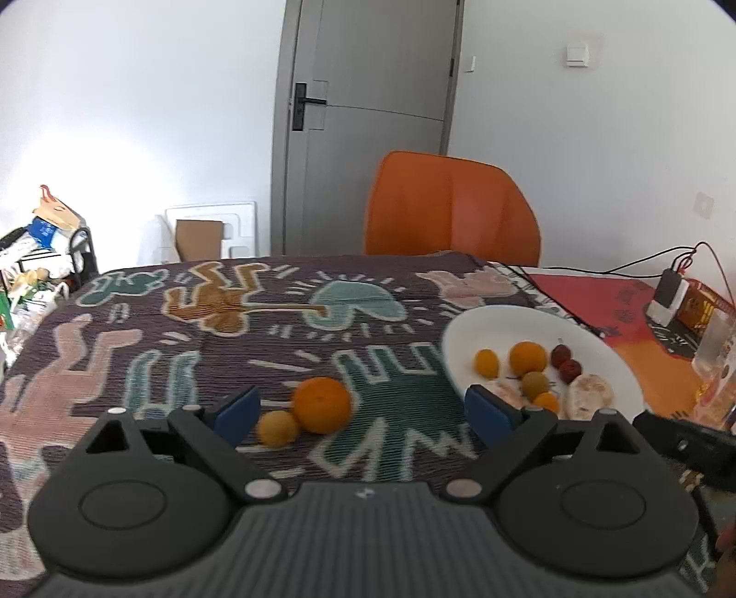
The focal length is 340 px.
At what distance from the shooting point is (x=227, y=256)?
1.595m

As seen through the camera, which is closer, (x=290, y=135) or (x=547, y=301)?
(x=547, y=301)

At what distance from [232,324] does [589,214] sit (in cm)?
102.9

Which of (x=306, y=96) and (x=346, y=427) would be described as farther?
(x=306, y=96)

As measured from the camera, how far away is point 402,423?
24.7 centimetres

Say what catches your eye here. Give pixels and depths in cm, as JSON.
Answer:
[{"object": "white plate", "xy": [594, 345], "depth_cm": 30.6}, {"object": "orange chair", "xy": [451, 212], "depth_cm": 80.7}, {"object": "small yellow fruit", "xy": [277, 428], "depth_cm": 21.1}]

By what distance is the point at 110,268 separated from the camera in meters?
1.465

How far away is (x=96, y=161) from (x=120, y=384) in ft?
5.455

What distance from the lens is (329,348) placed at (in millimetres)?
320

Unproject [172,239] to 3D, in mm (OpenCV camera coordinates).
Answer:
(-924, -327, 1447)

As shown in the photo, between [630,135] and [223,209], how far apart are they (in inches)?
65.14

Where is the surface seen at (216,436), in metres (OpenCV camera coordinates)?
(-0.038, 0.033, 0.079)

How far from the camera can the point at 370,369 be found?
29.6 centimetres

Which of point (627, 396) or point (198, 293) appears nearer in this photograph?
point (627, 396)

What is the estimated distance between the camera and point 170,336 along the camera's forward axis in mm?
302

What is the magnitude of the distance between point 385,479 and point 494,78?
61.66 inches

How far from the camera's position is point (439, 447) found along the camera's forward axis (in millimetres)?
229

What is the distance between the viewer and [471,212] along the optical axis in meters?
0.807
